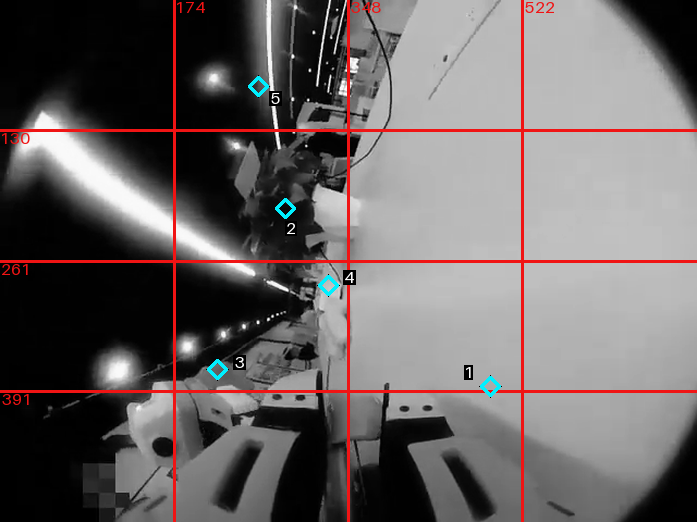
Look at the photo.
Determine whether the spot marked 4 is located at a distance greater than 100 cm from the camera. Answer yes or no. no
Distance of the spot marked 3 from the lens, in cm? roughly 19.6 cm
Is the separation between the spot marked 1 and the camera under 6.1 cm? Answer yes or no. no
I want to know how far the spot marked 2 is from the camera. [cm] roughly 48.6 cm
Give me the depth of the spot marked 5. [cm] roughly 285.5 cm
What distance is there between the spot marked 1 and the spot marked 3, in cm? roughly 25.0 cm
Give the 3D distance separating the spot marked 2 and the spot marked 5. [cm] roughly 431.1 cm
